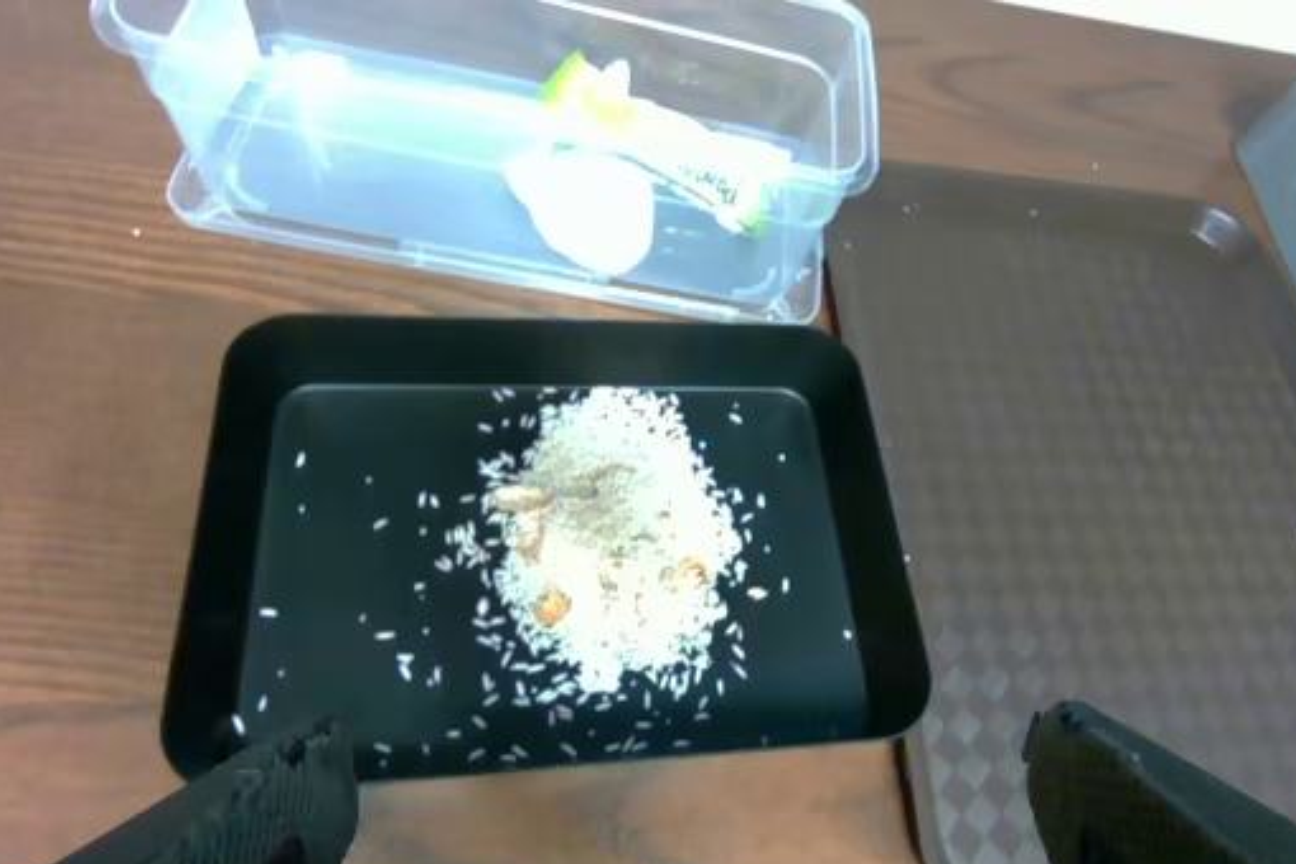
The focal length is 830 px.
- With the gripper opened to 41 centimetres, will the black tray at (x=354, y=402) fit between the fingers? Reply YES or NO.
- YES.
